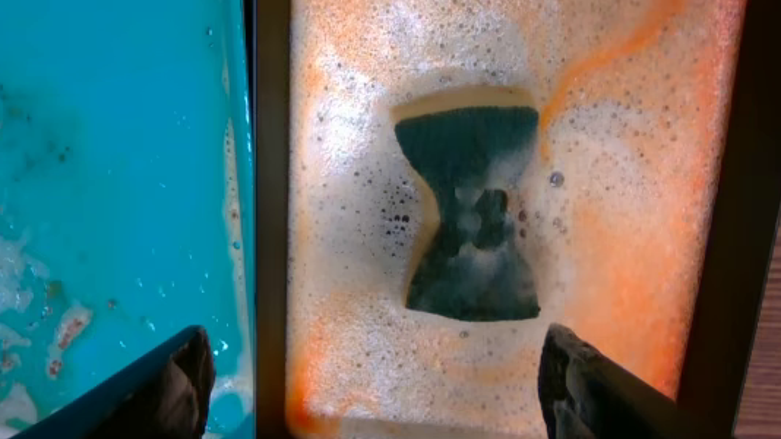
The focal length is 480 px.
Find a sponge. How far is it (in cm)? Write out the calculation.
Location: (467, 204)
Edge pixels: (466, 107), (468, 319)
Size in the image = √((468 - 466)² + (319 - 107)²) = 212 px
Physical size ≈ 8.5 cm
Depth = focal length × physical size / size in the image = 480 × 8.5 / 212 = 19.2 cm
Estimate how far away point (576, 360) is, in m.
0.08
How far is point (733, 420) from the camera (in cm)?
17.9
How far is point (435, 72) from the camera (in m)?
0.19
